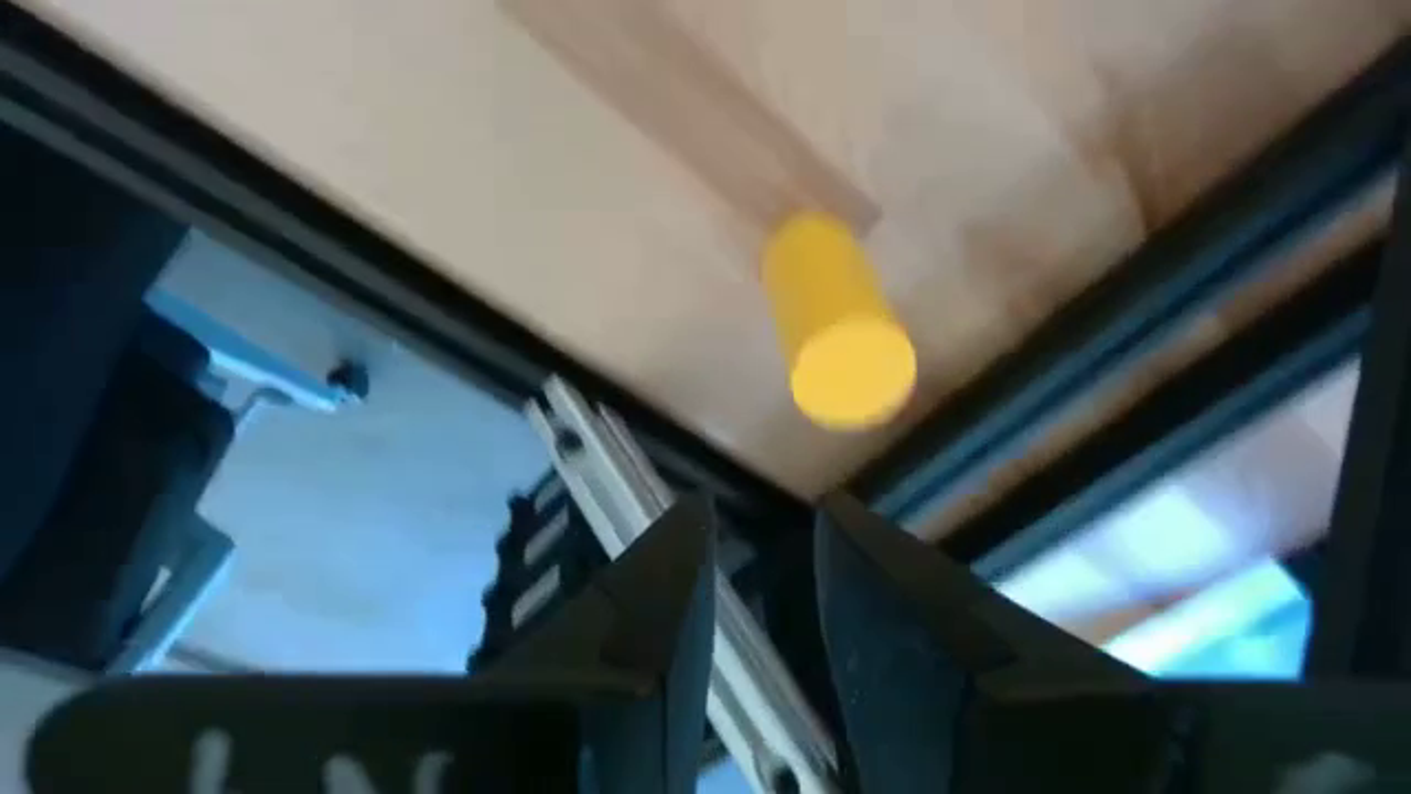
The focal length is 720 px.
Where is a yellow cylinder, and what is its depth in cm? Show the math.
Location: (834, 325)
Opposite edges: (776, 335), (889, 307)
Span in the image = √((889 − 776)² + (335 − 307)²) = 116 px
Actual span ≈ 2.7 cm
Distance = focal length × actual span ÷ span in the image = 720 × 2.7 ÷ 116 = 16.8 cm
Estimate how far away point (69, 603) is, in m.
0.564
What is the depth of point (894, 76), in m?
0.185
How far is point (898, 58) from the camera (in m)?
0.182
